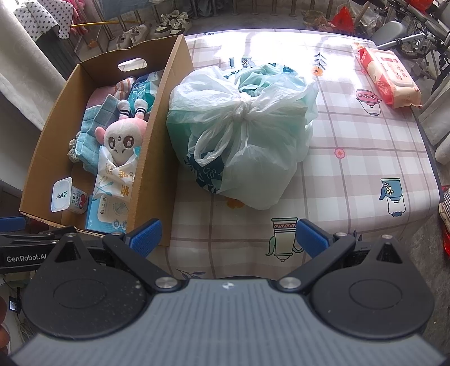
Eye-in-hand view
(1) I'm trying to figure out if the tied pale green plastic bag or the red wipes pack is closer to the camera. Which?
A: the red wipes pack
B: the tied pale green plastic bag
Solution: B
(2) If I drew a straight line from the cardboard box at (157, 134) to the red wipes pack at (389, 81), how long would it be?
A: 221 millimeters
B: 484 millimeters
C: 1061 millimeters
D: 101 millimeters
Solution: B
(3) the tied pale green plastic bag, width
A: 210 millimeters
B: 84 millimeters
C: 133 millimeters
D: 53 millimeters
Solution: A
